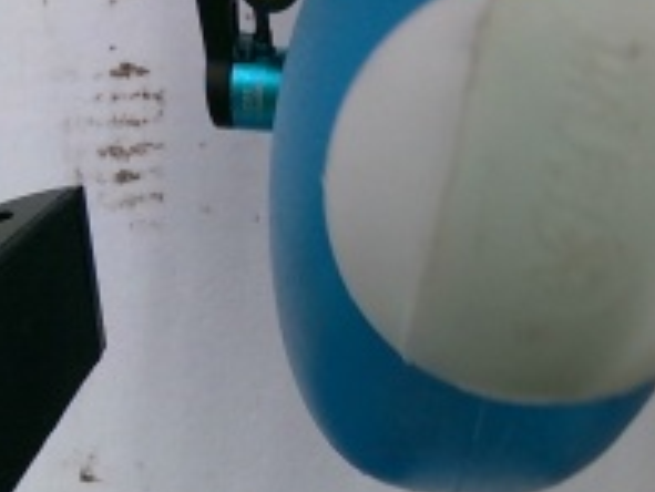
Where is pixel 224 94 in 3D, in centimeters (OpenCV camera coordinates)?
(-1.7, -2.6, 12.3)

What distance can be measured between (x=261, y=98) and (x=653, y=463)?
0.276 meters

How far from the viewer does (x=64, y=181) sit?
32.1 cm

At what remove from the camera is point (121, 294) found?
0.326 metres

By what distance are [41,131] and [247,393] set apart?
0.146 m

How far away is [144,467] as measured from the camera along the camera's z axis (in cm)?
33.5

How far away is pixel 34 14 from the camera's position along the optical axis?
312 mm

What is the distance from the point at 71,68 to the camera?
31.4 centimetres

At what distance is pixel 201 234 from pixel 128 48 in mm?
86

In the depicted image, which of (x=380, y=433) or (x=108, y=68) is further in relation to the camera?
(x=108, y=68)

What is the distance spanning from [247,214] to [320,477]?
4.76 inches

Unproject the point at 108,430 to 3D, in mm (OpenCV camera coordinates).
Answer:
(-97, 82, 334)

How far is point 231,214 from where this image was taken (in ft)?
1.037

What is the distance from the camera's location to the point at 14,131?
0.320 metres

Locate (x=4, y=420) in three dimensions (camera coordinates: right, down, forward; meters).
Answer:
(-0.035, 0.019, 0.082)

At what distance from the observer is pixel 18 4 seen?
1.025 ft

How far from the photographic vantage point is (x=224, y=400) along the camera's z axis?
0.328 m

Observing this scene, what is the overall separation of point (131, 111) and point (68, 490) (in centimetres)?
17.3

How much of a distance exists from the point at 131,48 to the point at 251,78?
0.692 ft

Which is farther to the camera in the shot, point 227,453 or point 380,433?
point 227,453
